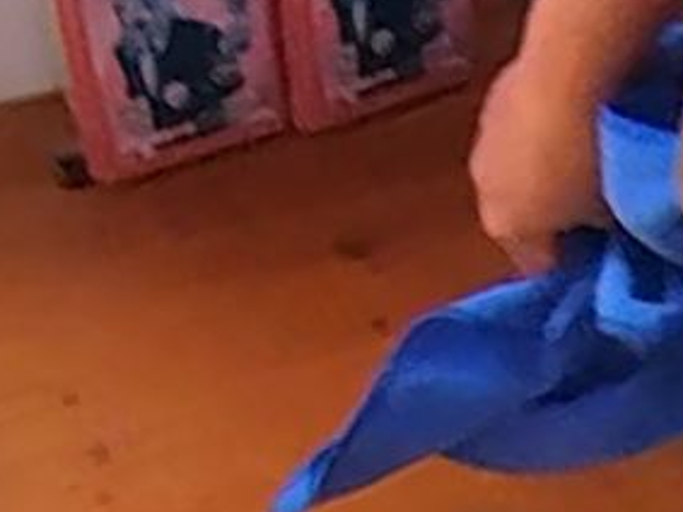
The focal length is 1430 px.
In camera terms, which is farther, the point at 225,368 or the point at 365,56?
the point at 365,56

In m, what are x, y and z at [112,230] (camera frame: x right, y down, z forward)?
(-0.151, -0.017, 0.939)

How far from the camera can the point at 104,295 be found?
0.88 m

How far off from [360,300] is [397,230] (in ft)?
0.23

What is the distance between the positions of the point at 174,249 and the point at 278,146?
0.11 meters

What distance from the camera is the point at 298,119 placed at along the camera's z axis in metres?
0.95

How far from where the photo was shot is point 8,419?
810mm

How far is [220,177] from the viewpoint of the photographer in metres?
0.95

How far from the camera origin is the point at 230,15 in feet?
3.00

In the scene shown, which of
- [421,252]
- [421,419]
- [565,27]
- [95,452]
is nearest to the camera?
[565,27]

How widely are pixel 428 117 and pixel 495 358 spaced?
0.41 meters

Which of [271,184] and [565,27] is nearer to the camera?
[565,27]

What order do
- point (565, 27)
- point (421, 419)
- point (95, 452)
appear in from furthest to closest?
point (95, 452), point (421, 419), point (565, 27)

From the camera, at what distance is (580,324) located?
0.58 m

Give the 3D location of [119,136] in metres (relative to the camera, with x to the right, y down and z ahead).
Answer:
(-0.145, -0.078, 0.931)

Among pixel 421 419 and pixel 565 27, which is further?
pixel 421 419

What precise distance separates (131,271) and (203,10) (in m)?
0.17

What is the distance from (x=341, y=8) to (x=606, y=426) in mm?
388

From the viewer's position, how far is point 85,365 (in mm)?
842

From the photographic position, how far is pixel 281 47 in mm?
906

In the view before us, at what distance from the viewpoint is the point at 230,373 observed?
83.8 centimetres

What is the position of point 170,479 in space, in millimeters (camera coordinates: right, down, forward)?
(-92, 118, 774)

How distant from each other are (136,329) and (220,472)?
0.437 feet
